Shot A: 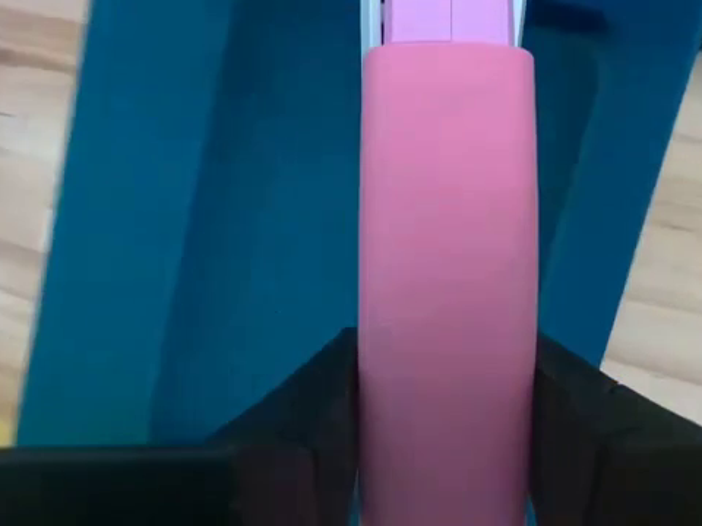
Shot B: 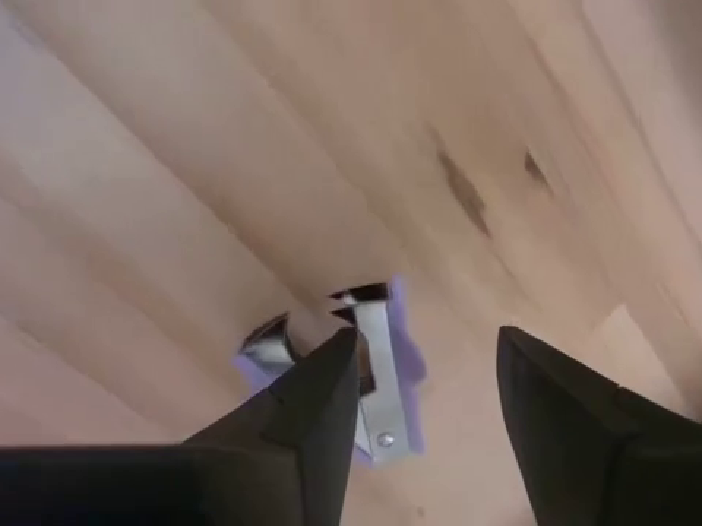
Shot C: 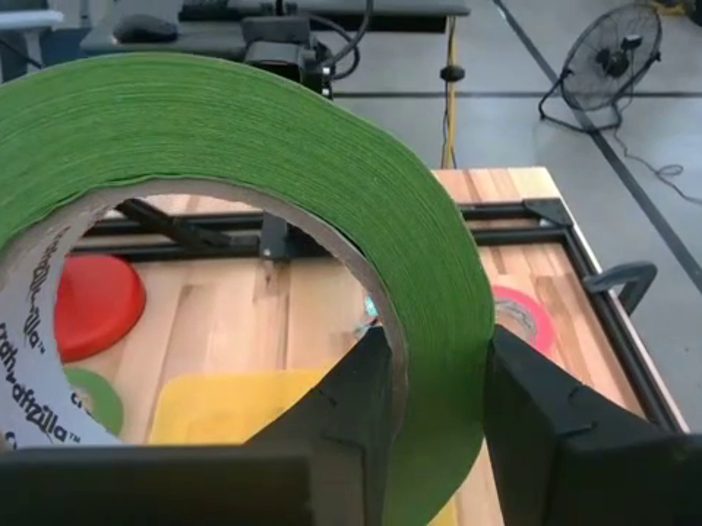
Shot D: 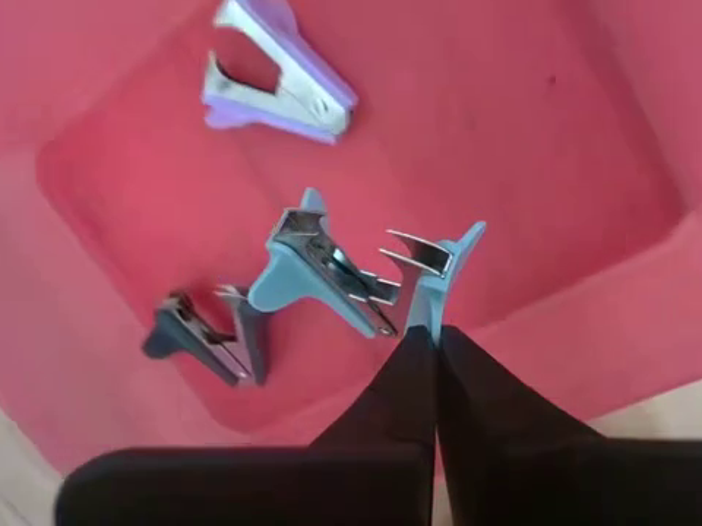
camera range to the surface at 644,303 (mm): 173
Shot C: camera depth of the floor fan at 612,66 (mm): 2348
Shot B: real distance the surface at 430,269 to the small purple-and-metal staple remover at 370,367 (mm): 31
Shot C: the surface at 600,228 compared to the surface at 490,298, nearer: surface at 490,298
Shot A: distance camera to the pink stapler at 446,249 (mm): 80
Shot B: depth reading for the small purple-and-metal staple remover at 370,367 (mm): 115
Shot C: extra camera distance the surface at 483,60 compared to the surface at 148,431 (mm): 2608
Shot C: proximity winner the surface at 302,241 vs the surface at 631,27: surface at 302,241
